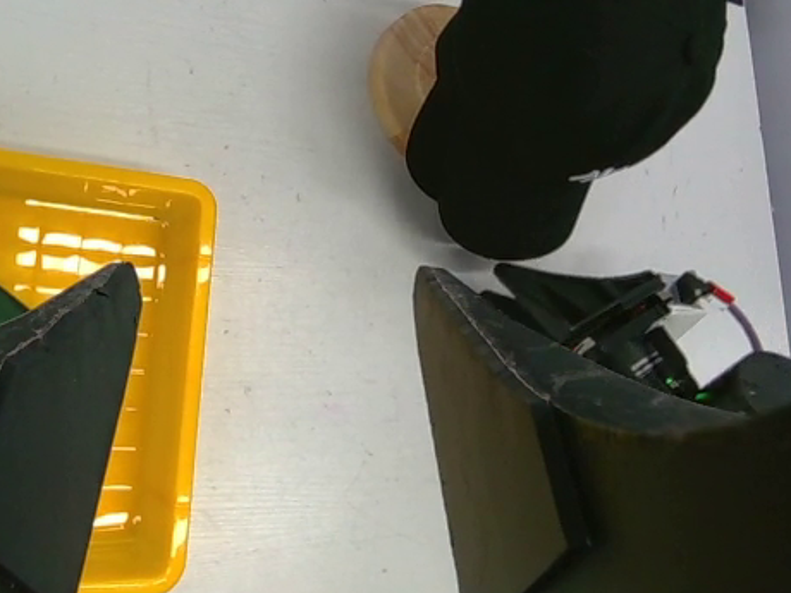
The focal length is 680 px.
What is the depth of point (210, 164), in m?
0.510
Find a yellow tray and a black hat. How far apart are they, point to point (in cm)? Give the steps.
Yellow tray: at (33, 220), depth ≈ 44.9 cm
Black hat: at (580, 45), depth ≈ 39.8 cm
Difference across the image ≈ 35.9 cm
Depth difference = 44.9 − 39.8 = 5.1 cm
Distance = √(difference across the image² + depth difference²) = √(35.9² + 5.1²) = 36.3 cm
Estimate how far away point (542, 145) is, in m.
0.447
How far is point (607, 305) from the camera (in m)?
0.501
